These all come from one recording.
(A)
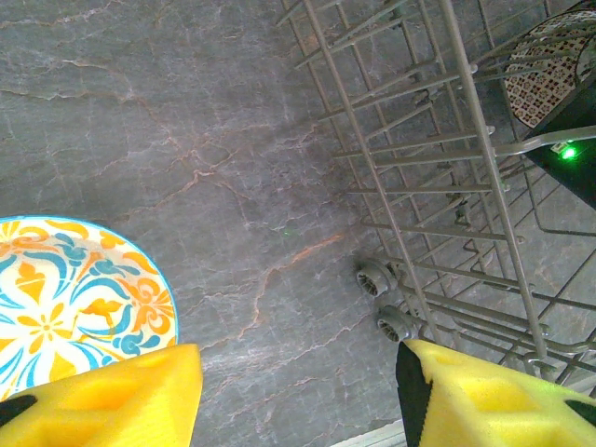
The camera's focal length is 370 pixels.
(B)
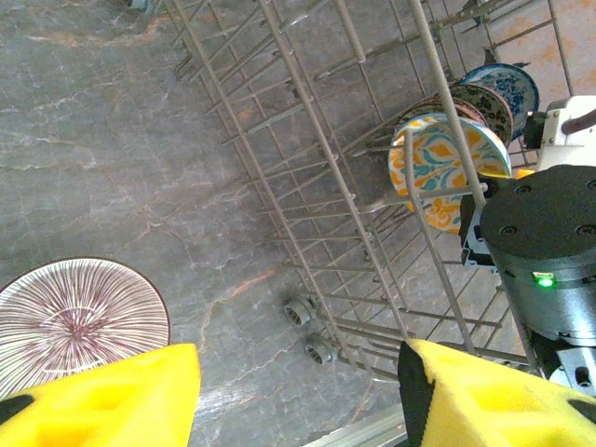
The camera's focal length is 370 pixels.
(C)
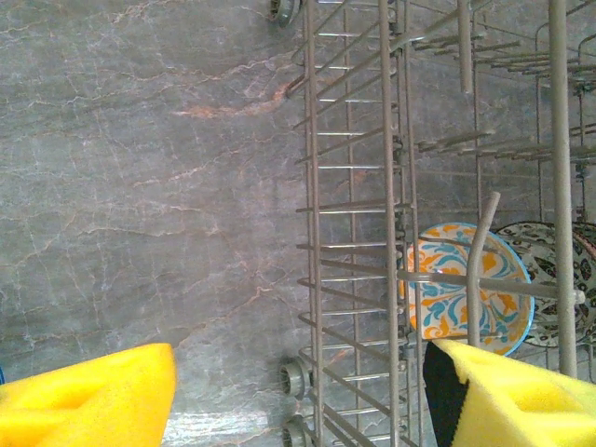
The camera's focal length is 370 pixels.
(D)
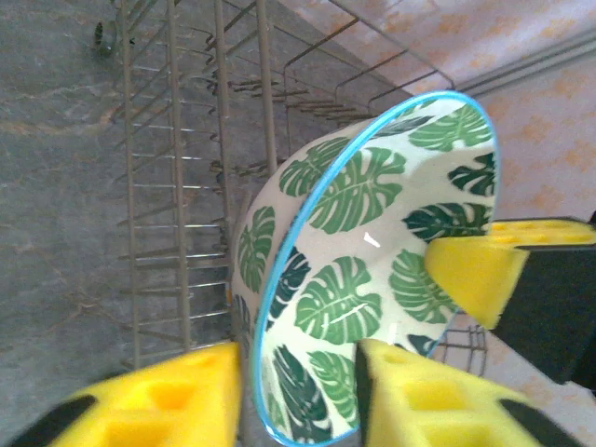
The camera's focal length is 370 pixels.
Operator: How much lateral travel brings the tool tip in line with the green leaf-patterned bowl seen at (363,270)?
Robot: right: 0.031 metres
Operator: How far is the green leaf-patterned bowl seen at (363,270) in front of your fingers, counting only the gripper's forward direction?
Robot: 0.077 metres
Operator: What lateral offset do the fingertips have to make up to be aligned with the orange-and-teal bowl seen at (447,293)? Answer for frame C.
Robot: right: 0.151 metres
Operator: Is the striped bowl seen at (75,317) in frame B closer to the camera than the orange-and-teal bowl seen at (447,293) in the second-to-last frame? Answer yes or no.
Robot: yes
